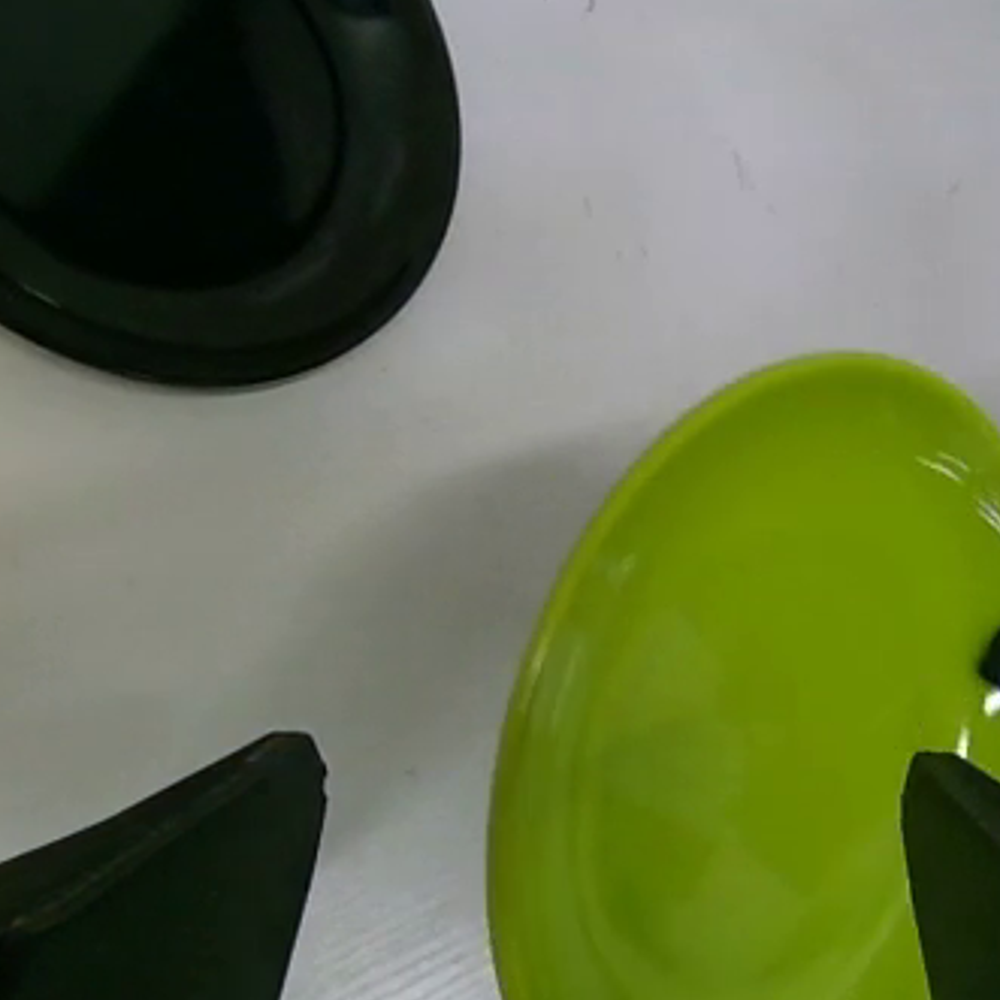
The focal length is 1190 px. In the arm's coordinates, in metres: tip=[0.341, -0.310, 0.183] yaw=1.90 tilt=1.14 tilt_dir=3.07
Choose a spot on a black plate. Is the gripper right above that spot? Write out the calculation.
Black plate: at (110, 113)
Where the gripper would land: (514, 768)
Gap right in the picture ≈ -0.024 m
Gap up in the picture ≈ 0.150 m
Picture right, in the arm's axes = (cos(yaw), sin(yaw)) = (cos(1.90), sin(1.90)) = (-0.323, 0.946)
Picture up, in the arm's axes = (-sin(yaw), cos(yaw)) = (-0.946, -0.323)
Move = gap right × picture right + gap up × picture up = -0.024 × (-0.323, 0.946) + 0.150 × (-0.946, -0.323) = (-0.134, -0.071) m
New position = tip + move = (0.341, -0.310) + (-0.134, -0.071) = (0.207, -0.381) m
Length of the move = √((-0.134)² + (-0.071)²) = 0.152 m
Lined up (within 0.02 m)? 0.152 ≥ 0.02, so no
